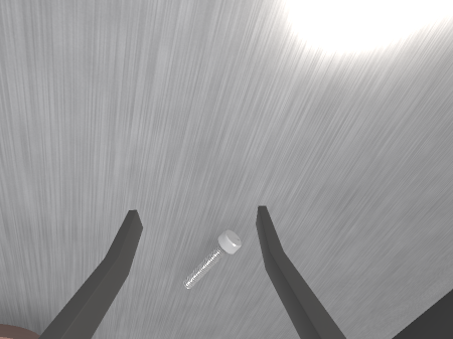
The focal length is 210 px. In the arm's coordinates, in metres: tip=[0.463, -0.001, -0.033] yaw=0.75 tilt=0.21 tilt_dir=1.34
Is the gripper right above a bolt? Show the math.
Bolt: pixel (225, 245)
Spot straight below the gripper: (191, 177)
Error right in the picture: about 0.023 m
Error up in the picture: about -0.059 m
Picture right, in the arm's axes = (cos(yaw), sin(yaw)) = (cos(0.75), sin(0.75)) = (0.732, 0.682)
Picture up, in the arm's axes = (-sin(yaw), cos(yaw)) = (-0.682, 0.732)
Move = error right * picture right + error up * picture up = 0.023 * (0.732, 0.682) + (-0.059) * (-0.682, 0.732) = (0.057, -0.028) m
New position = tip + move = (0.463, -0.001) + (0.057, -0.028) = (0.520, -0.029) m
Distance to move = sqrt(0.057^2 + (-0.028)^2) = 0.064 m
Lined up (within 0.02 m)? 0.064 >= 0.02, so no
